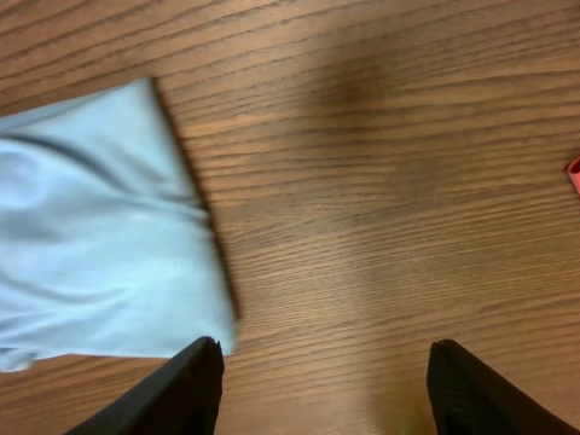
What's the depth of the surface at (109, 288) in this frame?
=> 0.280 meters, roughly.
Estimate depth: the surface at (192, 372).
=> Maybe 0.078 meters.
What's the depth of the surface at (106, 308) in this frame?
=> It's about 0.290 meters away.
Looking at this photo, what's the depth of the surface at (475, 144)?
=> About 0.224 meters.
If I'm looking through this camera, how far away is the surface at (377, 71)?
=> The depth is 0.212 meters.
